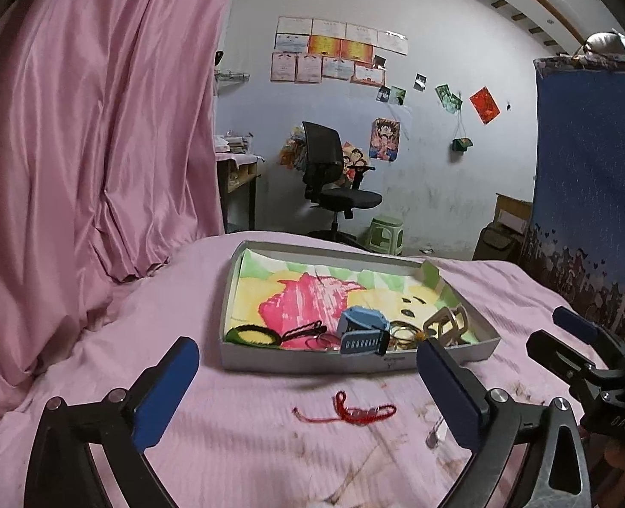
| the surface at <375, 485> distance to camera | 5 inches |
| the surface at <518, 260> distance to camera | 47 inches |
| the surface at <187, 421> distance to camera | 6 inches |
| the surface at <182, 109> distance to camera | 33 inches |
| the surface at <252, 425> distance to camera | 6 inches |
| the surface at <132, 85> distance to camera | 22 inches |
